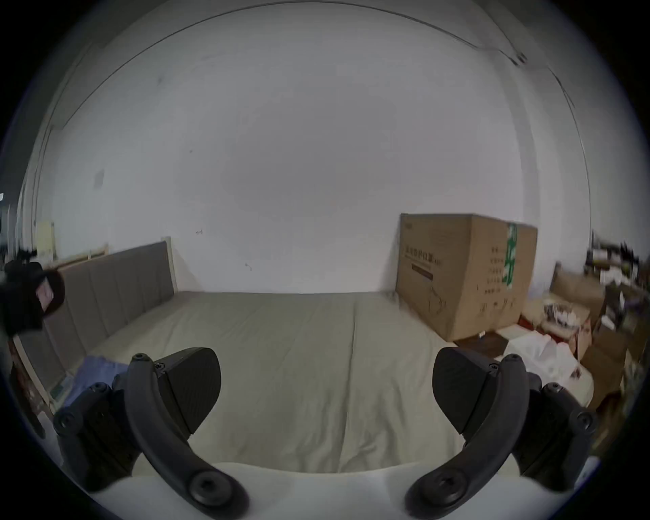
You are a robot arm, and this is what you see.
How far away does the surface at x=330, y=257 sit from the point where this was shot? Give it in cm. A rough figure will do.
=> 111 cm
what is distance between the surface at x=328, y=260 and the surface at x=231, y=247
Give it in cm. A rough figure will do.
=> 58 cm
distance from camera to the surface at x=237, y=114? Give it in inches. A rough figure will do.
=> 34 in
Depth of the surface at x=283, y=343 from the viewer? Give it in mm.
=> 659 mm
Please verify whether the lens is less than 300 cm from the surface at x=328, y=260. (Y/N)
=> Y
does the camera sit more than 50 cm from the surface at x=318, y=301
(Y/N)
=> Y
